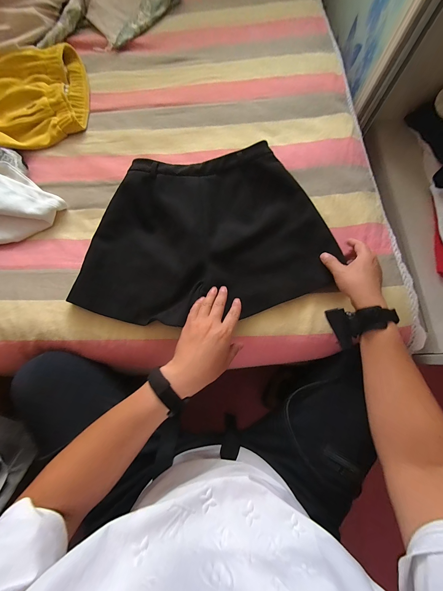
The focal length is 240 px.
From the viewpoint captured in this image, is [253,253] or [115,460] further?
[253,253]

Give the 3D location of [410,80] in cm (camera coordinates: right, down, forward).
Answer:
(51.3, -58.3, 63.9)

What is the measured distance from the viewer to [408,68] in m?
0.615

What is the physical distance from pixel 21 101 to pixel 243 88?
57.8 cm

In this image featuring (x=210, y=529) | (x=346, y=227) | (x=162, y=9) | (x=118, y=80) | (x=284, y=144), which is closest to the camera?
(x=210, y=529)

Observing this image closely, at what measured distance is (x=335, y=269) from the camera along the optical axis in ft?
1.392

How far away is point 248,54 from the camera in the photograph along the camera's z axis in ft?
2.182

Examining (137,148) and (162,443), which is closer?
(162,443)

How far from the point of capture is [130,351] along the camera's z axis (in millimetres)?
461

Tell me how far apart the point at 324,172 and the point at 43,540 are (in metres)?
0.739

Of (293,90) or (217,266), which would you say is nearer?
(217,266)

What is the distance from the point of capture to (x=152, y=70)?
0.664m

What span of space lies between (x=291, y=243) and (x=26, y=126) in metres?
0.741

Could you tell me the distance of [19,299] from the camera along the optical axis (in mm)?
475

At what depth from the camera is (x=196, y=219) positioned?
498 millimetres

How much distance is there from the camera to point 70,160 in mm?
590

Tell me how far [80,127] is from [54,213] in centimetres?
25.4

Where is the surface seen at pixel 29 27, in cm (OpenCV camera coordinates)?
(-51.2, -71.1, 62.7)

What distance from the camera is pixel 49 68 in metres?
0.628

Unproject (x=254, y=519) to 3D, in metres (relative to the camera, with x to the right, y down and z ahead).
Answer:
(0.040, 0.278, 0.293)

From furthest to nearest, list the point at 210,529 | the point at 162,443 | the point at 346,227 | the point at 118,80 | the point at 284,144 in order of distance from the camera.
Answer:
the point at 118,80
the point at 284,144
the point at 346,227
the point at 162,443
the point at 210,529

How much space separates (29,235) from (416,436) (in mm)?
784

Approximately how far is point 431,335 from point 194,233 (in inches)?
24.33
